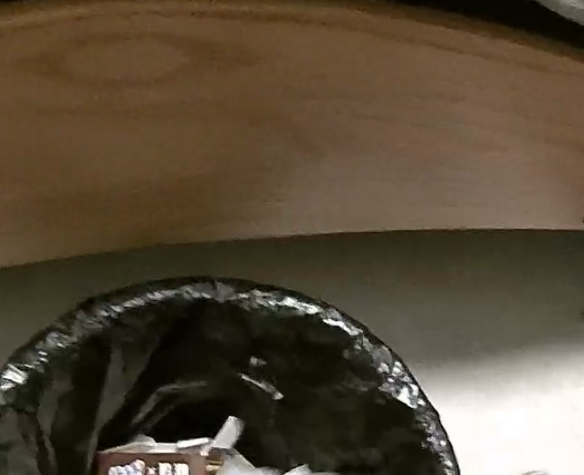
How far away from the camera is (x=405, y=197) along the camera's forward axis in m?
0.317

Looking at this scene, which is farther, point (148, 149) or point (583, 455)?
point (583, 455)

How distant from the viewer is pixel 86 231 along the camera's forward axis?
0.884 feet

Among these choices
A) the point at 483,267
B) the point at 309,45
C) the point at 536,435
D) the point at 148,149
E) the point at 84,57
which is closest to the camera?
the point at 84,57

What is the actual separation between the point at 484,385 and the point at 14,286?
1.725ft

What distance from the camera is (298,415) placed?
36.1 centimetres

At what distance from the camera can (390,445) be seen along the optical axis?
315 mm

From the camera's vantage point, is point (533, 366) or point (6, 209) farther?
point (533, 366)

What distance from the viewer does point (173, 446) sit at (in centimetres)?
39.3

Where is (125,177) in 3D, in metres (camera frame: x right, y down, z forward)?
(-0.072, -0.028, 0.239)

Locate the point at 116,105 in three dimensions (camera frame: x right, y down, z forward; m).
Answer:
(-0.063, -0.051, 0.198)

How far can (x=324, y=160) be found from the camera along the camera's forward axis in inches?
10.46

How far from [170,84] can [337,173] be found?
0.107 m

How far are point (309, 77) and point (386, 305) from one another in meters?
0.433

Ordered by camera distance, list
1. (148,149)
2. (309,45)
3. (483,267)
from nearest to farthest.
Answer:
(309,45) < (148,149) < (483,267)

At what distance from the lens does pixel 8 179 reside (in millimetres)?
213

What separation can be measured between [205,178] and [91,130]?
0.064 m

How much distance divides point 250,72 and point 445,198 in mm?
169

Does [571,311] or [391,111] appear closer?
[391,111]

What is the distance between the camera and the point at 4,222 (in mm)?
239

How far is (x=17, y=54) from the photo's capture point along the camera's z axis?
6.34 inches

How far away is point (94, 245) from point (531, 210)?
283 mm

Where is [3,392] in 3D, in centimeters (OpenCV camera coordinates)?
(-14.1, 7.2, 23.9)
